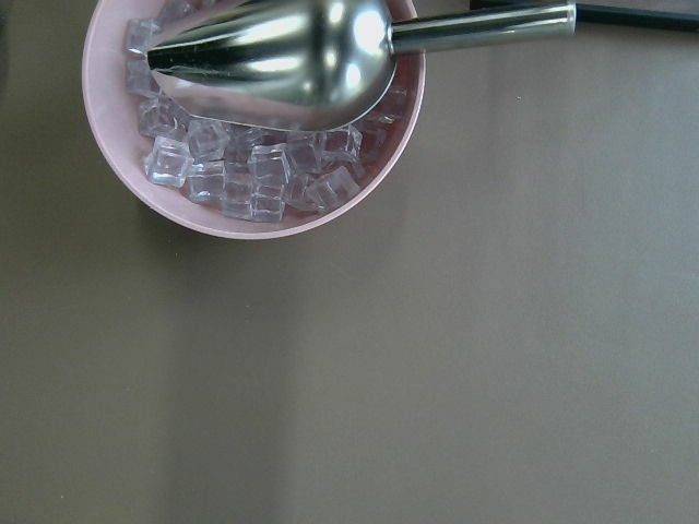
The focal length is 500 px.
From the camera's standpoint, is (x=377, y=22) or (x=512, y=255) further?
(x=512, y=255)

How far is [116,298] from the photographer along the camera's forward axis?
38.5 centimetres

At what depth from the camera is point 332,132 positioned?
320 mm

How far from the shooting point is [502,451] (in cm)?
37.6

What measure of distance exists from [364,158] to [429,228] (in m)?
0.089

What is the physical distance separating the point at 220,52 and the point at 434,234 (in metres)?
0.195

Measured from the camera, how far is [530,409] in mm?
377

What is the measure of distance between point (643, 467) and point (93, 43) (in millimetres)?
472

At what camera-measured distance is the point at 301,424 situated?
0.379m

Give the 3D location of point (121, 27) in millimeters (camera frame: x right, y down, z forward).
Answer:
(-142, -144, 313)

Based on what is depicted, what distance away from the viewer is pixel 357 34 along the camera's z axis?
272 mm

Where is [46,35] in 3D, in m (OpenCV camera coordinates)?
(-0.239, -0.177, 0.394)

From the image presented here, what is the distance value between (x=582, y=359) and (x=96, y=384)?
14.44 inches

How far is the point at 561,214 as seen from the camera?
0.382 m

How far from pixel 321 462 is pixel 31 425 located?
0.223 metres

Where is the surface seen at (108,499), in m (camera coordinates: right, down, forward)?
(-0.182, 0.180, 0.379)

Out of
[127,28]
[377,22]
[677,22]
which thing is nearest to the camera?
[377,22]

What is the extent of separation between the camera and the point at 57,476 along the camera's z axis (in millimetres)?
381

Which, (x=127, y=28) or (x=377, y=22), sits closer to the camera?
(x=377, y=22)

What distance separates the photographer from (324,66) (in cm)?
28.0

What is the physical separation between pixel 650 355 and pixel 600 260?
0.080 meters

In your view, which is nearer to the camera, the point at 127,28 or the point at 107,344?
the point at 127,28

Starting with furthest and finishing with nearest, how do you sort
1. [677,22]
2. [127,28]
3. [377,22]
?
[677,22]
[127,28]
[377,22]
